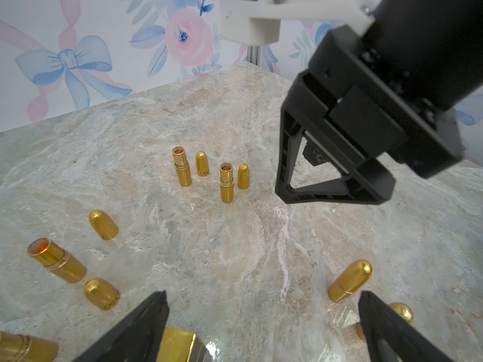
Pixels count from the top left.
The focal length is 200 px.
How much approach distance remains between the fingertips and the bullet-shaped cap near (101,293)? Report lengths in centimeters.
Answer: ~6.3 centimeters
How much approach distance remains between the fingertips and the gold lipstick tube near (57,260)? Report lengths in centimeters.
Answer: ~7.6 centimeters
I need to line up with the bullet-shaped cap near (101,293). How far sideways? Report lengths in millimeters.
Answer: left 150 millimeters
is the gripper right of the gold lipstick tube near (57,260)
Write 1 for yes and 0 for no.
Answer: 1
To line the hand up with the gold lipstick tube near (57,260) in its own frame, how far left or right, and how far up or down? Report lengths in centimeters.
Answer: left 19.3 centimeters, then down 5.8 centimeters
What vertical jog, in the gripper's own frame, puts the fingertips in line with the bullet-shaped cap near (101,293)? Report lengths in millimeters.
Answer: down 82 millimeters
